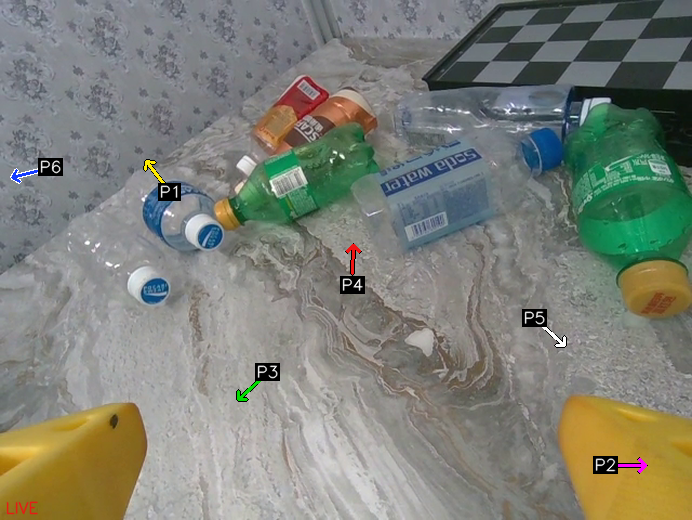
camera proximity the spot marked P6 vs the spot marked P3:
spot marked P3
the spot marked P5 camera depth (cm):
25.1
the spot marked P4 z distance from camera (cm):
37.1
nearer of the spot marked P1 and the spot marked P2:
spot marked P2
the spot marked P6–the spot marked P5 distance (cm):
68.0
